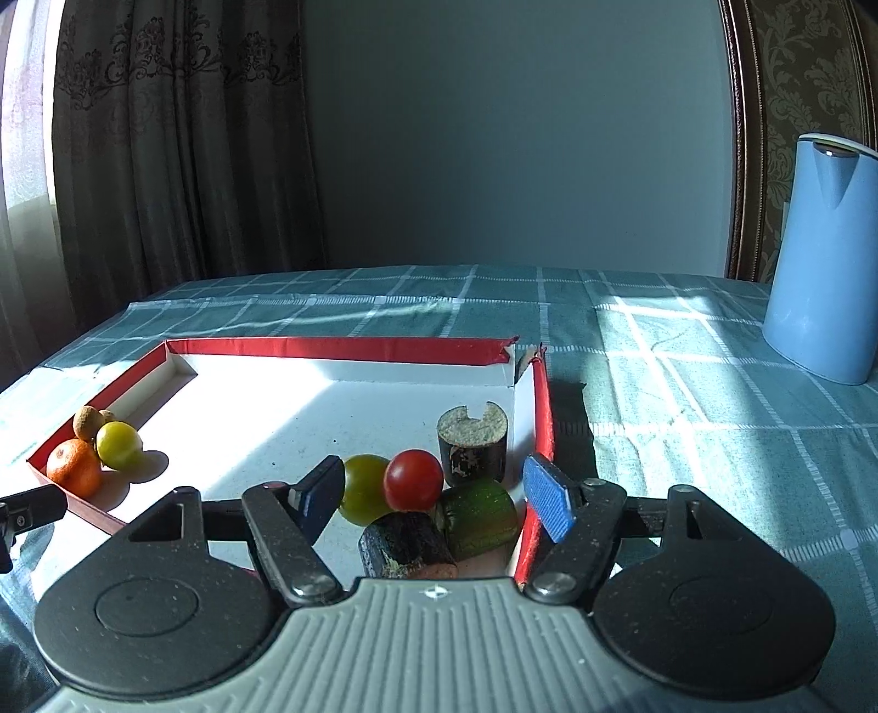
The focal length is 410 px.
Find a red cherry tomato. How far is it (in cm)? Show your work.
Location: (413, 478)
Edge pixels: (383, 480), (444, 480)
Span in pixels = 444 − 383 = 61 px
Physical span ≈ 2.5 cm
Depth = focal length × physical span ÷ span in pixels = 410 × 2.5 ÷ 61 = 16.8 cm
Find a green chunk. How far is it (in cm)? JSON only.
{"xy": [479, 515], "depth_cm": 15.7}
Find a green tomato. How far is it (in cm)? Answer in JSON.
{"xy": [362, 488], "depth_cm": 17.3}
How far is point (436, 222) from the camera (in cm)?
113.8
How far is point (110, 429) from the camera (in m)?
0.206
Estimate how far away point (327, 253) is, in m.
1.346
